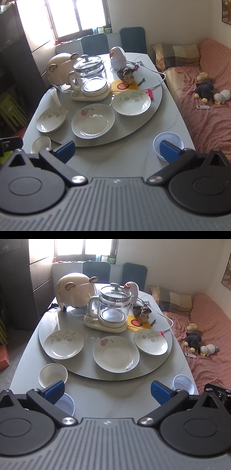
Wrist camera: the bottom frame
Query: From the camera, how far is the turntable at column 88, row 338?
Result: ~0.662 m
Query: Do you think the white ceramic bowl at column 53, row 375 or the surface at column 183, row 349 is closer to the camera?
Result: the white ceramic bowl at column 53, row 375
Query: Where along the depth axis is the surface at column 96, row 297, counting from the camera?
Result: ~0.602 m
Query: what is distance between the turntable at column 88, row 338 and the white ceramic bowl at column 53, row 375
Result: ~0.260 m
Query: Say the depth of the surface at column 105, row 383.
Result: ~0.532 m
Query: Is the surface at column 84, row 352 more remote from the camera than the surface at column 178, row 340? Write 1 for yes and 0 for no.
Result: 0
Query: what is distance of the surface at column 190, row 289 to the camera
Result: ~1.731 m
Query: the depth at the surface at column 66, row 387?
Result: ~0.494 m
